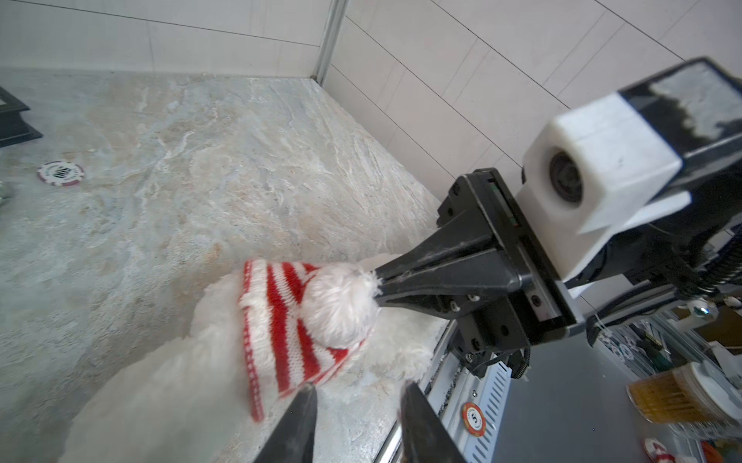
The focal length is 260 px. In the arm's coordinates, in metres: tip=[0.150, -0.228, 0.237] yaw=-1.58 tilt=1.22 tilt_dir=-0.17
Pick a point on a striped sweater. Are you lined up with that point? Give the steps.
Striped sweater: pixel (281, 320)
Going straight down, the gripper lands at: (257, 457)
Offset right in the picture ≈ -0.026 m (measured in the arm's xy plane; from this camera angle, the point appears right of the landing spot)
Offset up in the picture ≈ 0.040 m
Picture right, in the arm's axes = (cos(yaw), sin(yaw)) = (cos(-1.58), sin(-1.58)) = (-0.009, -1.000)
Picture up, in the arm's axes = (-sin(yaw), cos(yaw)) = (1.000, -0.009)
Move = offset right × picture right + offset up × picture up = -0.026 × (-0.009, -1.000) + 0.040 × (1.000, -0.009) = (0.040, 0.026) m
New position = tip + move = (0.150, -0.228) + (0.040, 0.026) = (0.190, -0.202) m
Distance to move = √(0.040² + 0.026²) = 0.048 m
Lined up (within 0.02 m)? 0.048 ≥ 0.02, so no
